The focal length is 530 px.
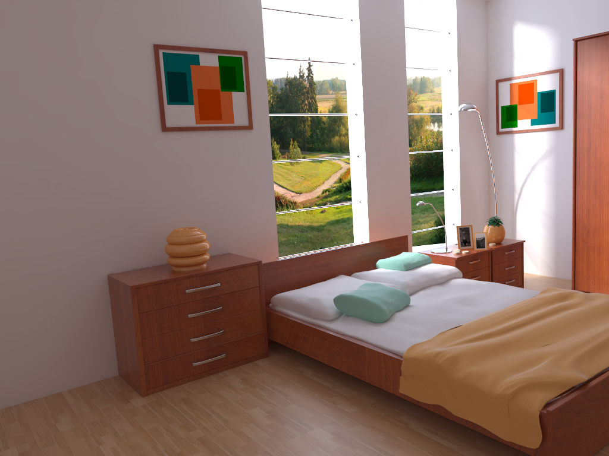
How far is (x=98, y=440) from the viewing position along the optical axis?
7.97ft

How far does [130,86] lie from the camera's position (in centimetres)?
309

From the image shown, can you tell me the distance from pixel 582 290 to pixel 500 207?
1.26 metres

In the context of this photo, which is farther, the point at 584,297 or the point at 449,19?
the point at 449,19

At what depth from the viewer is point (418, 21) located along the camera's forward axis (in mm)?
6634

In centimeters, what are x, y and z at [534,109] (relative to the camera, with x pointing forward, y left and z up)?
(476, -208, 107)

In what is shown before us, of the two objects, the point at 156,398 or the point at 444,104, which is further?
the point at 444,104

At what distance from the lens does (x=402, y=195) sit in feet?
14.8

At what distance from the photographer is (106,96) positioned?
3.02m

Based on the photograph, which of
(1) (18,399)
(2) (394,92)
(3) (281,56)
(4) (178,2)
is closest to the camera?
(1) (18,399)

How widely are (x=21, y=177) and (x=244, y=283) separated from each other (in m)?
1.34

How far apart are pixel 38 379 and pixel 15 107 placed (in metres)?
1.47

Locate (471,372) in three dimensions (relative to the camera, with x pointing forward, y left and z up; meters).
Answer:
(2.16, -0.68, -0.59)

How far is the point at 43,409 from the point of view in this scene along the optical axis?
9.12ft

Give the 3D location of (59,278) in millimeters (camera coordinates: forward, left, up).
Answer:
(2939, 1364, -280)

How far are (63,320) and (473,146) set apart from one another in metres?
3.86

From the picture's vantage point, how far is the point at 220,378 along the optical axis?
3.04 m

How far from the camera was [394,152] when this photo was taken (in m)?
4.43

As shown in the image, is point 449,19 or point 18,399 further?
point 449,19

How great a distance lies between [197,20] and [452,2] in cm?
261

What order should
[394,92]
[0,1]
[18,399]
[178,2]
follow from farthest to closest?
[394,92] > [178,2] > [18,399] > [0,1]

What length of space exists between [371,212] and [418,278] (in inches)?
36.8

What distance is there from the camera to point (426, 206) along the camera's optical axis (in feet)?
22.8
